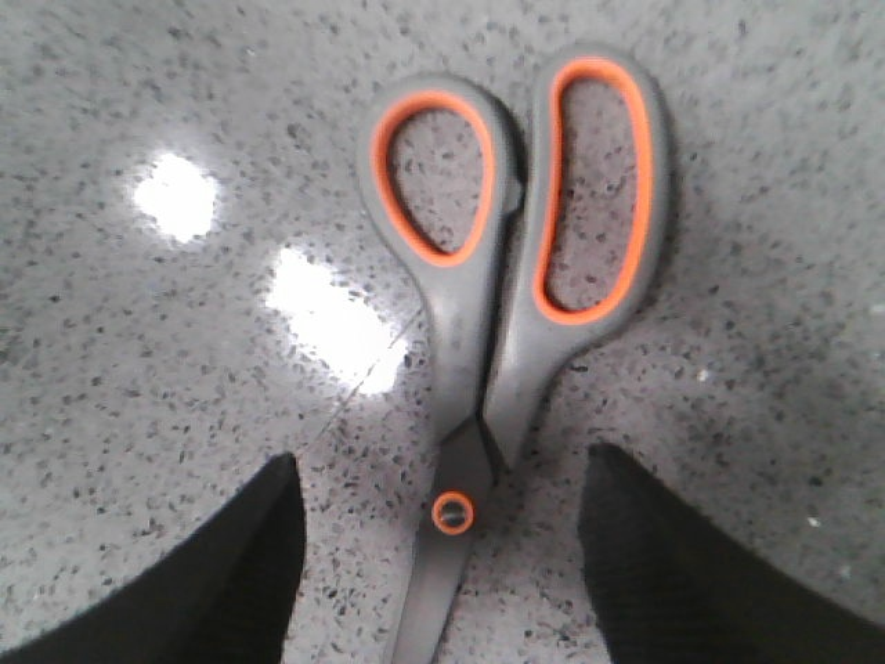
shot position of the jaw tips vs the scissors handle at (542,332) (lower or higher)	lower
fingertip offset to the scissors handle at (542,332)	right: 2 cm, then up: 1 cm, then forward: 6 cm
